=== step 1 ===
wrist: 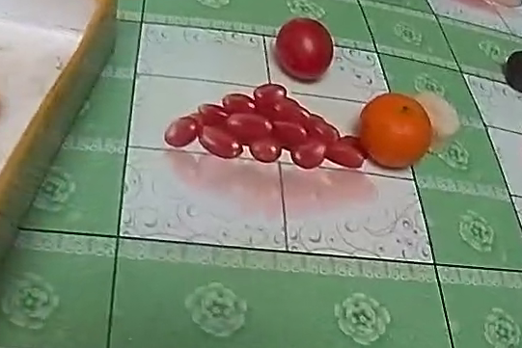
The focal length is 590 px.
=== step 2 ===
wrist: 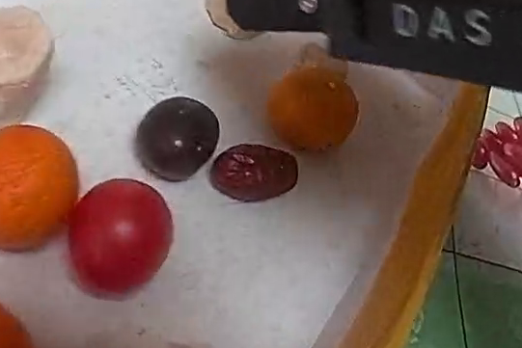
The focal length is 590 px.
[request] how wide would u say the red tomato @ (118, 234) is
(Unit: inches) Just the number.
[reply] 1.1
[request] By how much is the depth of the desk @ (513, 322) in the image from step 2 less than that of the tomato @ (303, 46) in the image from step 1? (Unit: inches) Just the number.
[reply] 2.6
